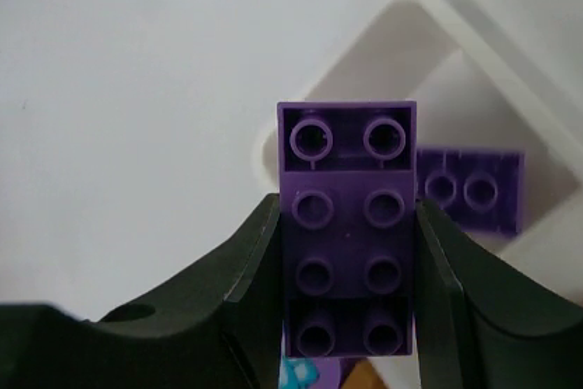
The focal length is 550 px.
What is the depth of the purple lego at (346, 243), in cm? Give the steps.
Physical span ≈ 5.9 cm
Endpoints: (346, 102), (346, 356)
Span in the image = 356 − 102 = 254 px
Depth = focal length × physical span / span in the image = 550 × 5.9 / 254 = 12.8 cm
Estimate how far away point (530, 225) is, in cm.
21.7
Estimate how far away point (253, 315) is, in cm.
8.8
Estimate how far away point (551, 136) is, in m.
0.161
